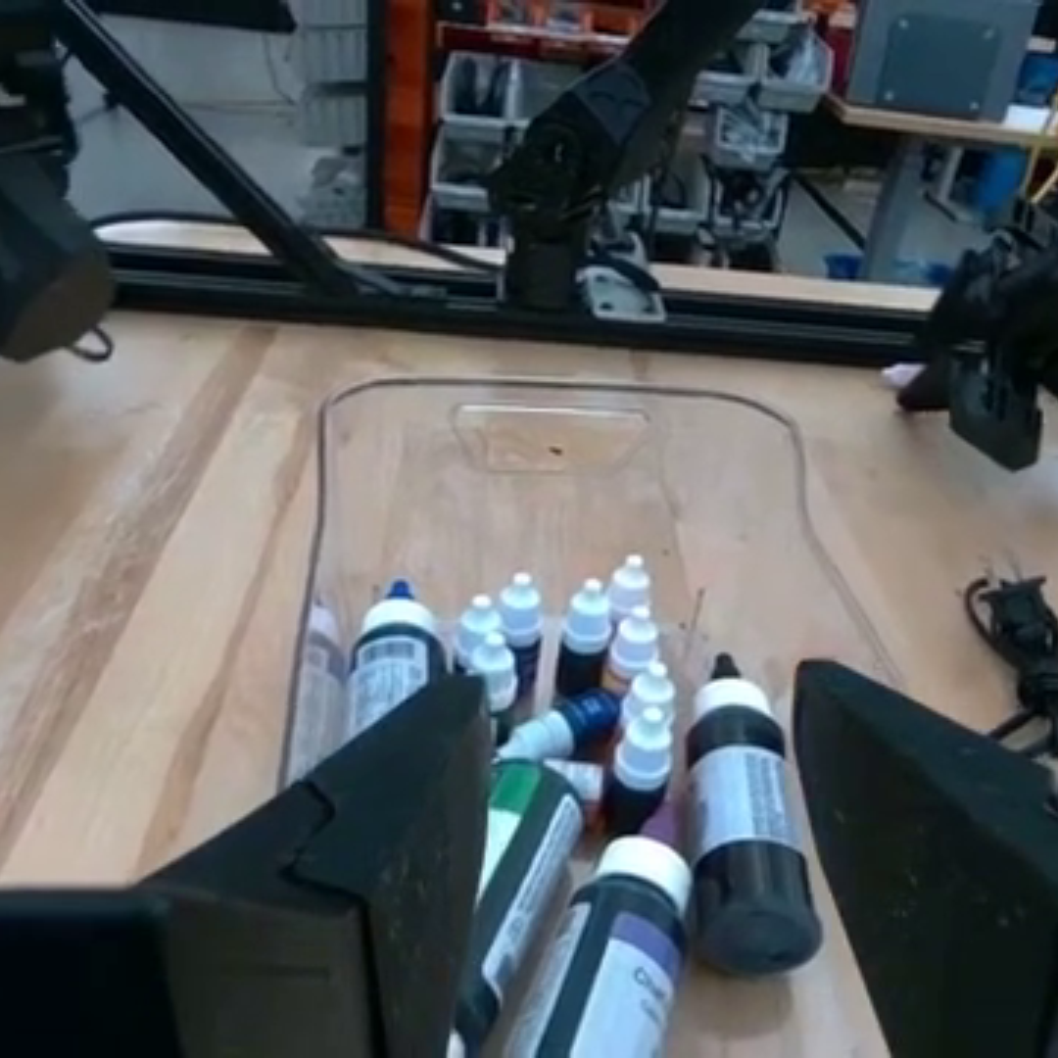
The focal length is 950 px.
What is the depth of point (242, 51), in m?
3.377
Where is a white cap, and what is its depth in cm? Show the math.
Pixel: (639, 856)
Endpoints: (602, 854), (689, 884)
Size in pixels = √((689 − 602)² + (884 − 854)²) = 92 px
Real size ≈ 2.5 cm
Distance = focal length × real size ÷ size in pixels = 950 × 2.5 ÷ 92 = 25.8 cm
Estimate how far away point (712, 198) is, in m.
2.163
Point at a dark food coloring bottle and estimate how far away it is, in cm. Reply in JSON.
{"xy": [756, 912], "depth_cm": 24.8}
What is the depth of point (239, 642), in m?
0.365
